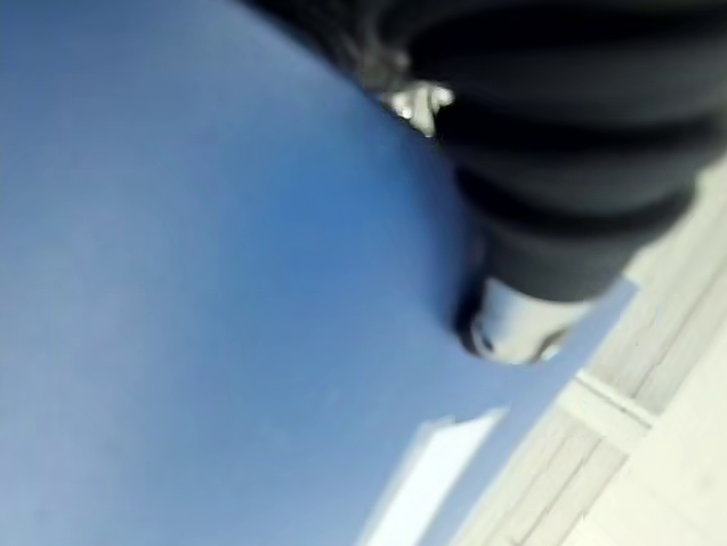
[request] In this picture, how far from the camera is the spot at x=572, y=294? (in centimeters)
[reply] 6.8 cm
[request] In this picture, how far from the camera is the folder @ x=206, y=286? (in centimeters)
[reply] 5.5 cm
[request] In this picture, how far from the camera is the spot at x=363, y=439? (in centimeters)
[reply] 9.3 cm
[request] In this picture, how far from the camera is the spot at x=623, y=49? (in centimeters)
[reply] 3.4 cm
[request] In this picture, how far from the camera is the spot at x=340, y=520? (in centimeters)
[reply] 9.8 cm
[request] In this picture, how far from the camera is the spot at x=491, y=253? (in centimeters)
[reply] 6.5 cm
